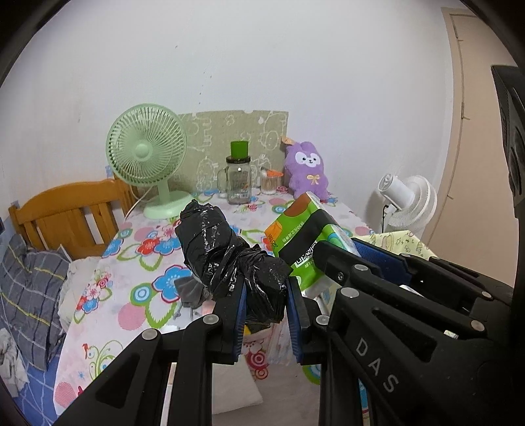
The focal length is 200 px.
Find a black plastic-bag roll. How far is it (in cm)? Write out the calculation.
Position in the image: (226, 249)
Edge pixels: (208, 292), (249, 244)
Size in pixels = sqrt((249 - 208)**2 + (292 - 244)**2) = 63 px
Actual size ~ 4.2 cm
Depth = focal length * actual size / size in pixels = 200 * 4.2 / 63 = 13.3 cm
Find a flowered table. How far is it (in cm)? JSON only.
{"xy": [138, 282], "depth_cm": 32.2}
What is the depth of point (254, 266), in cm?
11.4
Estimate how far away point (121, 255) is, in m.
0.383
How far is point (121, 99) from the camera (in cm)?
44.5
